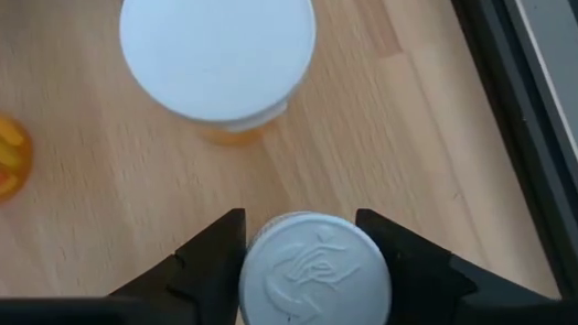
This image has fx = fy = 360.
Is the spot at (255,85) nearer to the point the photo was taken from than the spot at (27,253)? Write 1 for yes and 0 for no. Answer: 1
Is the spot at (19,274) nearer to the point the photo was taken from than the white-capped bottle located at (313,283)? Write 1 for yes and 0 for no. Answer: 0
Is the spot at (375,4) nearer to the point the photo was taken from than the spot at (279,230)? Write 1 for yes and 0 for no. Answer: 0
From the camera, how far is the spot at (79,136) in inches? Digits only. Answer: 5.8
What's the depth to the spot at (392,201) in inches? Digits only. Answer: 6.6
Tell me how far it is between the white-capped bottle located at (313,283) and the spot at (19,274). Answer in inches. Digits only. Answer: 5.3
